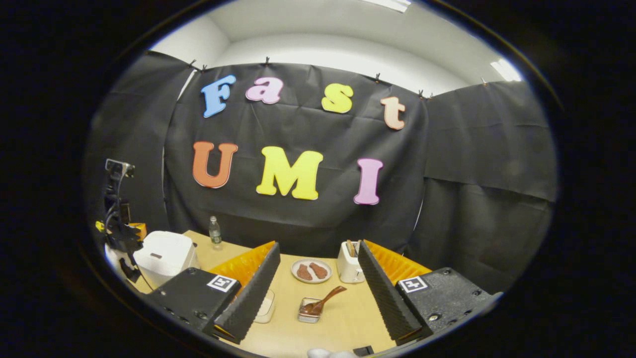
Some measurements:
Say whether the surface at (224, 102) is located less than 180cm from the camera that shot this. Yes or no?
Yes.

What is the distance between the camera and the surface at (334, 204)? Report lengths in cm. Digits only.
91.1

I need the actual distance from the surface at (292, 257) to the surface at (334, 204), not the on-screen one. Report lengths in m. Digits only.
0.420

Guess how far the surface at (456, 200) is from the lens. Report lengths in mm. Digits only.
677

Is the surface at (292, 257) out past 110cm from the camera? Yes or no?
No.

